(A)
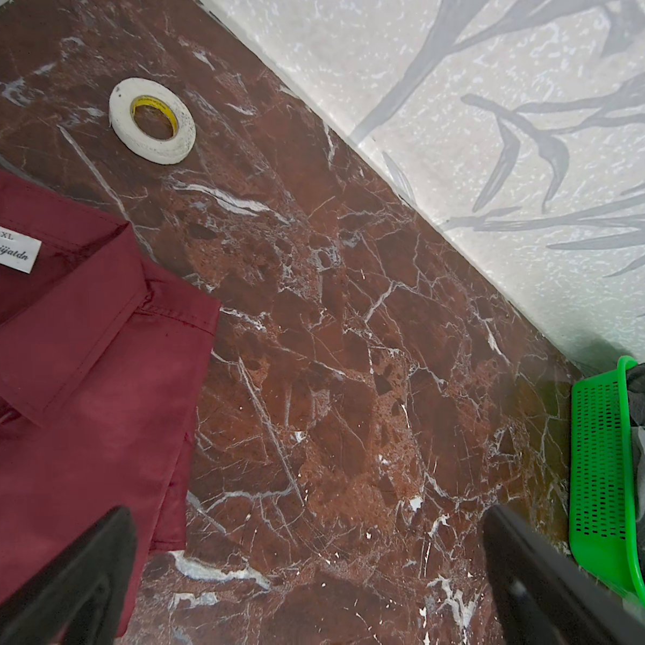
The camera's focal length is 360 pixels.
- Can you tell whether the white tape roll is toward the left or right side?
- Left
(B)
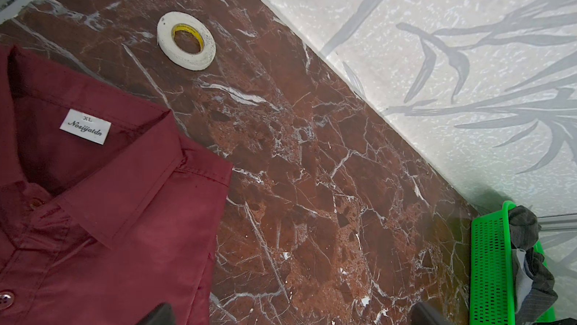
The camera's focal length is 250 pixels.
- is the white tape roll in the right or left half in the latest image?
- Left
